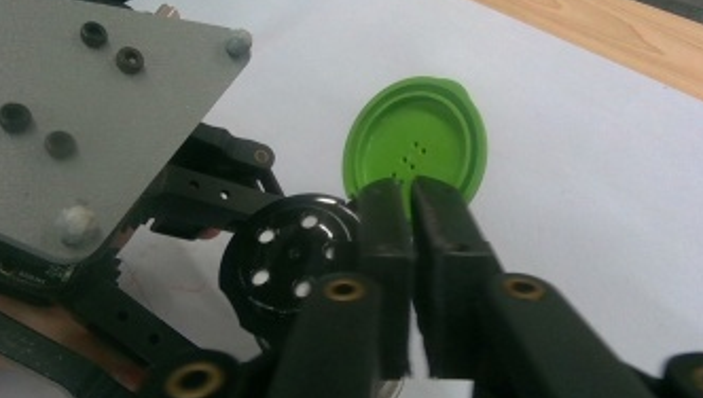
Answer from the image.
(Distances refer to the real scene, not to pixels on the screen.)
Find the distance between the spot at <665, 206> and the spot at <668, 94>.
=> 7.8 centimeters
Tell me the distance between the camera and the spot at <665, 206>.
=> 21.5 centimeters
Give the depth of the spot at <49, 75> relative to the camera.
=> 6.5 centimeters
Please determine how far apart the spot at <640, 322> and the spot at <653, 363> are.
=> 1.6 centimeters
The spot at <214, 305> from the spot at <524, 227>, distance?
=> 15.5 centimeters
